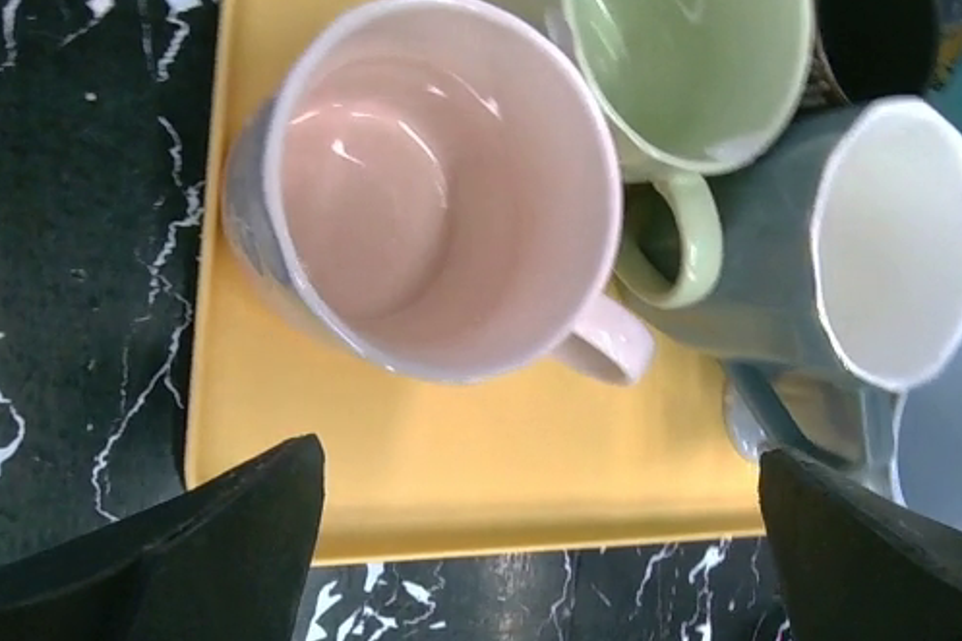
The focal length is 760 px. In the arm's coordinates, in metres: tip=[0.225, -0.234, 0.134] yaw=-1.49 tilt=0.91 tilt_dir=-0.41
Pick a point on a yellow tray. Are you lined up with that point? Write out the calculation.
Yellow tray: pixel (541, 457)
Spot straight below the gripper: (358, 396)
Offset right in the image ≈ 0.071 m
Offset up in the image ≈ -0.028 m
Image right, in the arm's axes = (cos(yaw), sin(yaw)) = (cos(-1.49), sin(-1.49)) = (0.081, -0.997)
Image up, in the arm's axes = (-sin(yaw), cos(yaw)) = (0.997, 0.081)
Move = offset right × image right + offset up × image up = 0.071 × (0.081, -0.997) + (-0.028) × (0.997, 0.081) = (-0.022, -0.073) m
Target = tip + move = (0.225, -0.234) + (-0.022, -0.073) = (0.203, -0.307) m
Distance to move = √((-0.022)² + (-0.073)²) = 0.076 m
Lined up (within 0.02 m)? 0.076 ≥ 0.02, so no
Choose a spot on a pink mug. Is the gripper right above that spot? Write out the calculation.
Pink mug: pixel (424, 202)
Spot straight below the gripper: (358, 396)
Offset right in the image ≈ 0.020 m
Offset up in the image ≈ 0.065 m
Image right, in the arm's axes = (cos(yaw), sin(yaw)) = (cos(-1.49), sin(-1.49)) = (0.081, -0.997)
Image up, in the arm's axes = (-sin(yaw), cos(yaw)) = (0.997, 0.081)
Move = offset right × image right + offset up × image up = 0.020 × (0.081, -0.997) + 0.065 × (0.997, 0.081) = (0.066, -0.015) m
Target = tip + move = (0.225, -0.234) + (0.066, -0.015) = (0.291, -0.249) m
Distance to move = √(0.066² + (-0.015)²) = 0.068 m
Lined up (within 0.02 m)? 0.068 ≥ 0.02, so no
